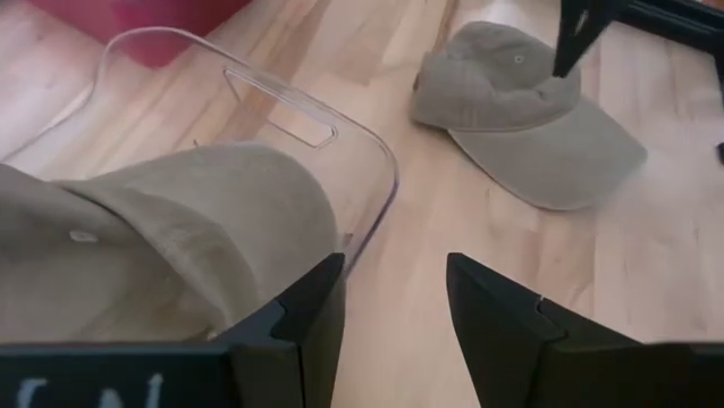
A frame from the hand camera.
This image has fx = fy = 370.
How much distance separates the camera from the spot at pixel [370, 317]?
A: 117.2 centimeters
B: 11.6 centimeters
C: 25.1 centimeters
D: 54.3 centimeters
C
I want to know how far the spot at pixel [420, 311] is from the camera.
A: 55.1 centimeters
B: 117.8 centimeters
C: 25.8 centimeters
C
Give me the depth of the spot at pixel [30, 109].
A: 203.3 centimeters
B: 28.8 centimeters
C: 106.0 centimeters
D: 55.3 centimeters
B
